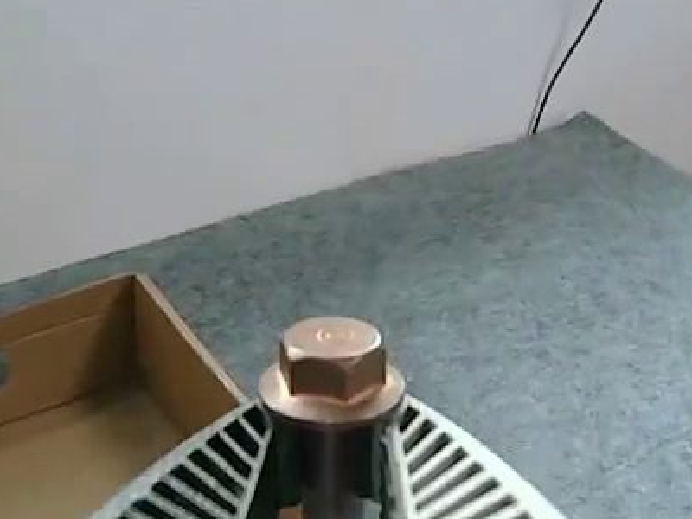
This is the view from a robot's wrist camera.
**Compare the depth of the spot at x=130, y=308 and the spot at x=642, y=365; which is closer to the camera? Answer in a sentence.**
The nearer one is the spot at x=130, y=308.

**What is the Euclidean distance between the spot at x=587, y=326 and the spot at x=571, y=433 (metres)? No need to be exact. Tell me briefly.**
About 0.10 metres.

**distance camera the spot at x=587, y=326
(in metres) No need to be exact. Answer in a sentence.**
The depth is 0.49 metres.

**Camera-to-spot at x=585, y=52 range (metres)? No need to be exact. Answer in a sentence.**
The spot at x=585, y=52 sits about 0.71 metres away.

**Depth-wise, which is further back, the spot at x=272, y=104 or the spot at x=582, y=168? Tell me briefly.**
The spot at x=582, y=168, I'd say.

